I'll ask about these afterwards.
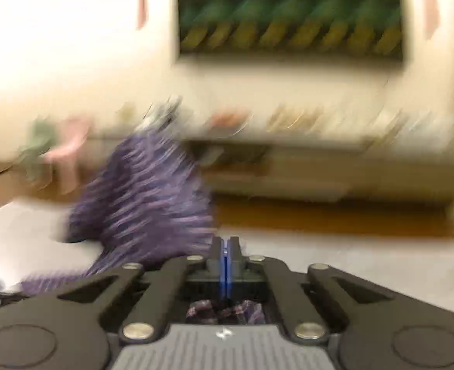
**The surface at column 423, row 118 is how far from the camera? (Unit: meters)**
About 1.46 m

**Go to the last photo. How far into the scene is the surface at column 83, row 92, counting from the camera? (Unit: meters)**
About 1.99 m

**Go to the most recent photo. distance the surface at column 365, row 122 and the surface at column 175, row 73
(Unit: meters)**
About 1.26 m

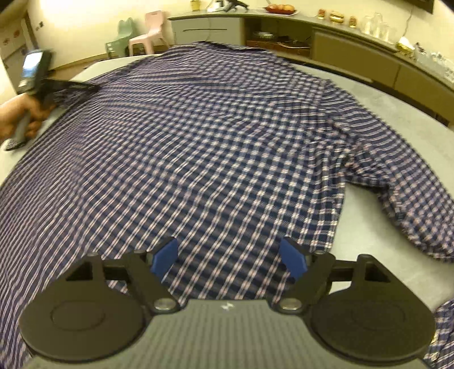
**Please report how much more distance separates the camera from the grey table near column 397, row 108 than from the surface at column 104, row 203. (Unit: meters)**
About 0.10 m

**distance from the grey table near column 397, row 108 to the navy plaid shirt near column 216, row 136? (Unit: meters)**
About 0.37 m

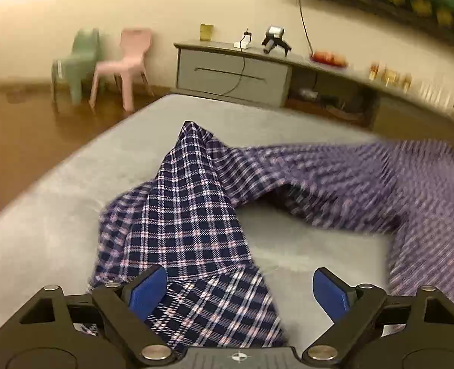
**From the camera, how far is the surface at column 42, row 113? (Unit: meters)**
About 1.63 m

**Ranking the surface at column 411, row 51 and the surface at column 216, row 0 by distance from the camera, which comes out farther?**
The surface at column 216, row 0

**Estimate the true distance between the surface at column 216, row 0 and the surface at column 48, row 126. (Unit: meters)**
About 1.30 m

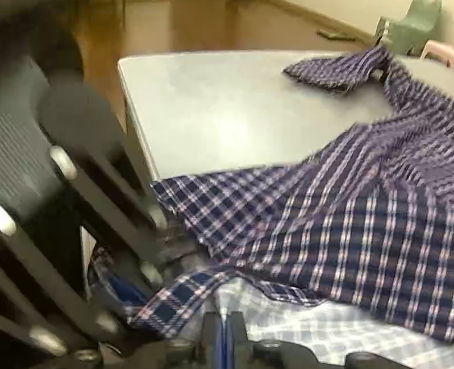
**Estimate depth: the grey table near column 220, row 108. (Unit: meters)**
About 0.53 m

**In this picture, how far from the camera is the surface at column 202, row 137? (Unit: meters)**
About 0.47 m

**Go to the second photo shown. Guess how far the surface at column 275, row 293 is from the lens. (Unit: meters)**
About 0.15 m

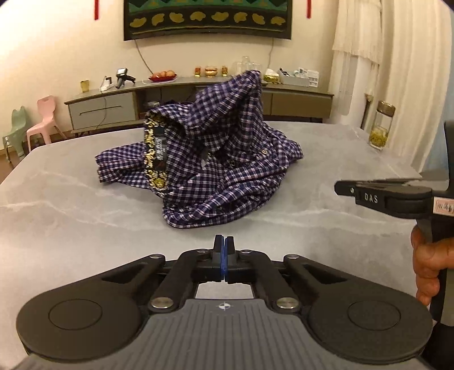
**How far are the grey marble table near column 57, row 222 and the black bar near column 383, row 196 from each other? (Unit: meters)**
About 0.45 m

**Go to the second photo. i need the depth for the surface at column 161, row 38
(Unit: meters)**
About 1.64 m

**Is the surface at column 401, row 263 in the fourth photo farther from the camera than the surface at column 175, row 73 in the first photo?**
No

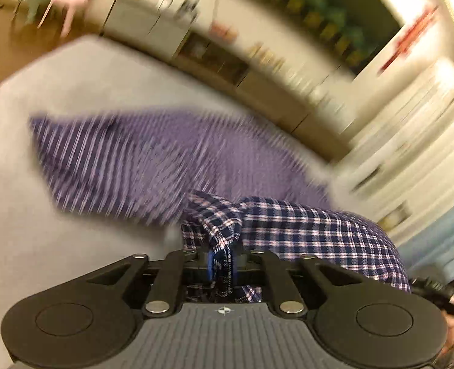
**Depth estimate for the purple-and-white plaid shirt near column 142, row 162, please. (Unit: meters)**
About 0.30 m

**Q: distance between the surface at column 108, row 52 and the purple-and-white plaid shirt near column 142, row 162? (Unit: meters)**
About 0.38 m

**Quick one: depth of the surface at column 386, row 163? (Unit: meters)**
About 1.81 m

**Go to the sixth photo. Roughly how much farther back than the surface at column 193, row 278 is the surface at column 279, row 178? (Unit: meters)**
About 0.39 m

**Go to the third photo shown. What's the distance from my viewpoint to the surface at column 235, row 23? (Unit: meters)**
About 1.60 m

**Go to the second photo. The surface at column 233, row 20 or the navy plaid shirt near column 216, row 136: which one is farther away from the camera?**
The surface at column 233, row 20

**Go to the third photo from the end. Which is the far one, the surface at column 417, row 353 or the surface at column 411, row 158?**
The surface at column 411, row 158

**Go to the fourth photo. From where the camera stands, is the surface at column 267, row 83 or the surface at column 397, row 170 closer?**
The surface at column 397, row 170

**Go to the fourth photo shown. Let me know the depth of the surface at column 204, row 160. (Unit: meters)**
About 0.43 m

